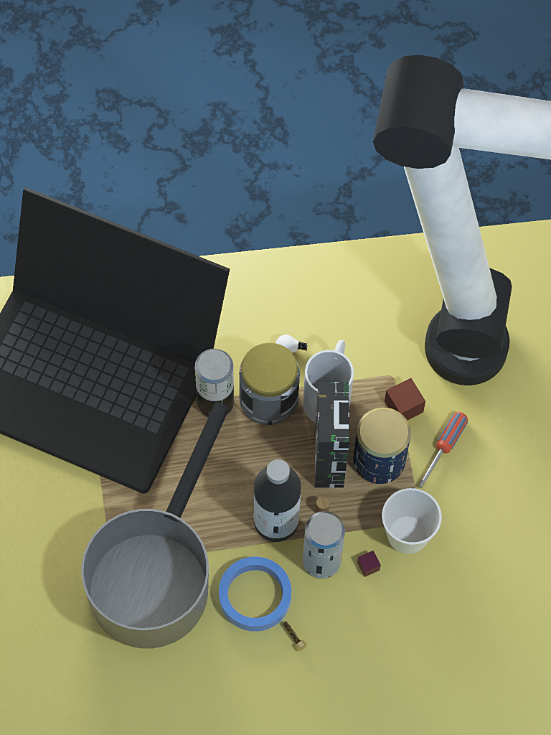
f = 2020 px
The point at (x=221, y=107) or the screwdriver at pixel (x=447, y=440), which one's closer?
The screwdriver at pixel (x=447, y=440) sits closer.
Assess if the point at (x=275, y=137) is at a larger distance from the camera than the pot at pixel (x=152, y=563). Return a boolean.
True
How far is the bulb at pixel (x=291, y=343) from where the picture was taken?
The bulb at pixel (x=291, y=343) sits about 2.91 meters away.
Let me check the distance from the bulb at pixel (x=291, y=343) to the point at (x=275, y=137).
That's roughly 1.01 meters.
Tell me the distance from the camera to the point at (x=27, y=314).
Estimated at 2.93 meters.
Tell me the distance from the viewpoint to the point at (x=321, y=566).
2.74 meters.
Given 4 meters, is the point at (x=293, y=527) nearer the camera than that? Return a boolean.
True
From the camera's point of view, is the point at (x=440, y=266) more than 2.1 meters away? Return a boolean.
True
